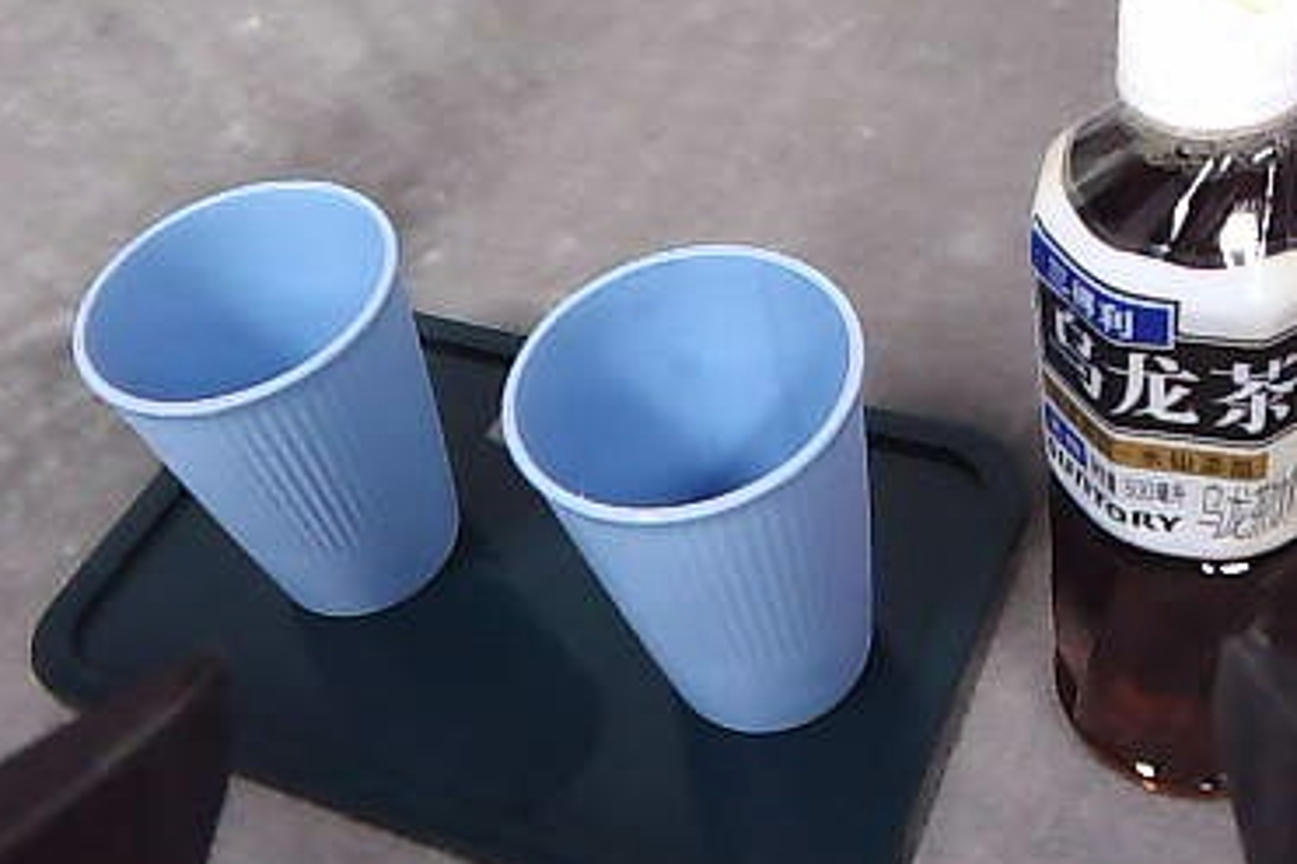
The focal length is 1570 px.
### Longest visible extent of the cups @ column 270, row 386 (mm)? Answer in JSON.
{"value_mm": 120}

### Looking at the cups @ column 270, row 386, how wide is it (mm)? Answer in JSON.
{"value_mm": 73}

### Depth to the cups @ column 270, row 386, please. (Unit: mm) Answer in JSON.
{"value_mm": 374}

